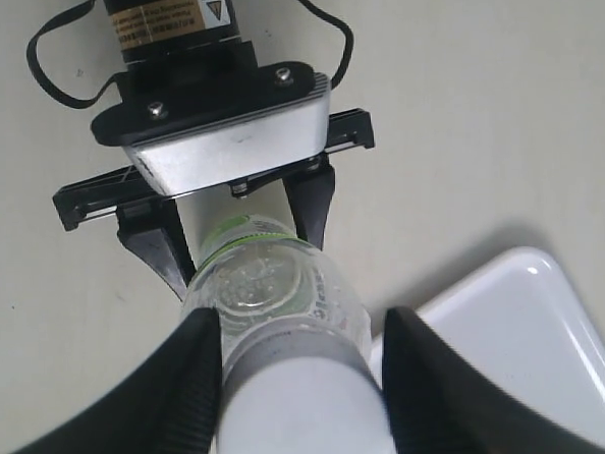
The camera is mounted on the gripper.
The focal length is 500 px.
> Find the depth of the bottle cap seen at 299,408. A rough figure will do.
~10 cm
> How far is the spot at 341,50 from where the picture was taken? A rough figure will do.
~34 cm
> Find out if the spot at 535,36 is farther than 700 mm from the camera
no
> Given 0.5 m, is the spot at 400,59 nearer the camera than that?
yes
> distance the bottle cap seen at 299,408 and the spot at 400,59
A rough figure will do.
~30 cm
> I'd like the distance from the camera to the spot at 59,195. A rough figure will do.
~25 cm
